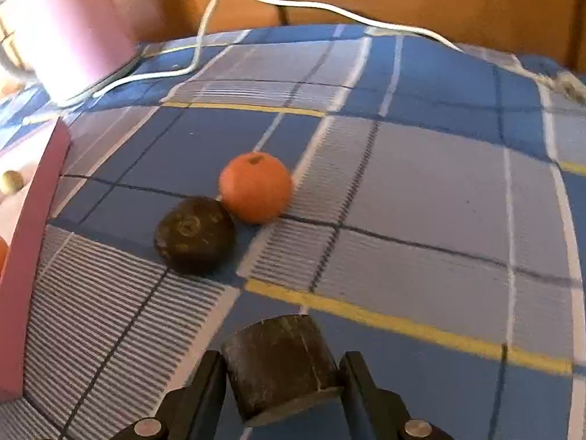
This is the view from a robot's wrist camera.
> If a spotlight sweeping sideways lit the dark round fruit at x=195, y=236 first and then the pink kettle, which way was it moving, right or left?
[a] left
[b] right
[a]
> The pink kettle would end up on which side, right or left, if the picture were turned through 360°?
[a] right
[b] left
[b]
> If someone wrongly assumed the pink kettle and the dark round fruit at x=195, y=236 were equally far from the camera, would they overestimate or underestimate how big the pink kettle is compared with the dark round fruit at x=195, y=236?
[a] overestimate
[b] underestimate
[b]
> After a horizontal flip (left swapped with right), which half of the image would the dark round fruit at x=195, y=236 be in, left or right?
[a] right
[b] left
[a]
